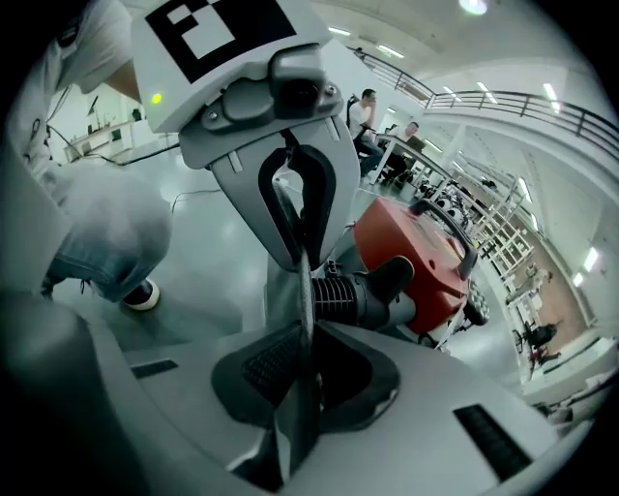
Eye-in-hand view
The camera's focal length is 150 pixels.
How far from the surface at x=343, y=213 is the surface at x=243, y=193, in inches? 3.3 in
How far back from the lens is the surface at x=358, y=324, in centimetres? 13.5 cm
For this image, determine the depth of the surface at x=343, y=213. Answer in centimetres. 12.3 cm
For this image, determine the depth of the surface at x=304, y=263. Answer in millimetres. 128 mm
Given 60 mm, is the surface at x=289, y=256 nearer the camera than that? no
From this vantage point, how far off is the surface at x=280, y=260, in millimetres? 126 mm
